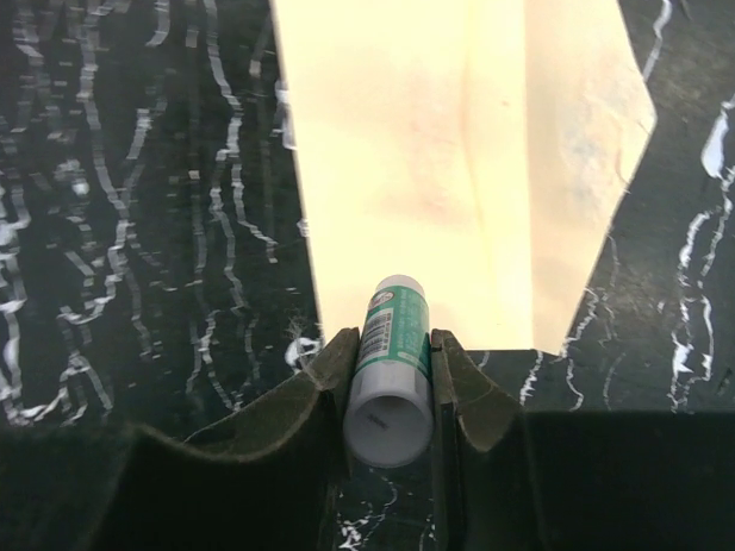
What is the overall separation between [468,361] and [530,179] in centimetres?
14.5

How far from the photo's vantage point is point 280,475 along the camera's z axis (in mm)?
64

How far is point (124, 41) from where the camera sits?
264mm

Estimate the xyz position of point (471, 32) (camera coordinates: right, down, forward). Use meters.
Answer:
(0.045, -0.106, 0.221)

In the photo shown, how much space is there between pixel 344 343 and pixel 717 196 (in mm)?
188

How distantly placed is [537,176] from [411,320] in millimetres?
127

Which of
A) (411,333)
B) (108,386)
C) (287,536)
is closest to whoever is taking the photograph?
(287,536)

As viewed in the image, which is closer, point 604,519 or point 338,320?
point 604,519

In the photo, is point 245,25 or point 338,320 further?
point 338,320

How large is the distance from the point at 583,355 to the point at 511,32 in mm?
157

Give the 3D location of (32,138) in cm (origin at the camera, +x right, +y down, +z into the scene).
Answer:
(-17.8, -7.3, 29.5)

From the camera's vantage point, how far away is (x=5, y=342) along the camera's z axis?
34.5cm

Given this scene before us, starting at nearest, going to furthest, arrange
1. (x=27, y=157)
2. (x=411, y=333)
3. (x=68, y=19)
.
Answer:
(x=411, y=333) → (x=68, y=19) → (x=27, y=157)

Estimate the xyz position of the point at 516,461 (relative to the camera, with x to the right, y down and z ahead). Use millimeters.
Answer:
(12, 15, 41)

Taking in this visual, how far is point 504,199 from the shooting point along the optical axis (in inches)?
9.37

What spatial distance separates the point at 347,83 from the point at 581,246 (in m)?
0.134

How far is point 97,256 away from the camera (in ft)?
1.009

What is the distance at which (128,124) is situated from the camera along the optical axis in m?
0.277

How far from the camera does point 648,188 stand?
22.1cm

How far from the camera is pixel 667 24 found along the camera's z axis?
201mm

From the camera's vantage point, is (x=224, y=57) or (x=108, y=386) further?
(x=108, y=386)

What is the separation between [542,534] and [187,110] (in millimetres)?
271

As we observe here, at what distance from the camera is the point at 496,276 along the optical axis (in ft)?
0.821
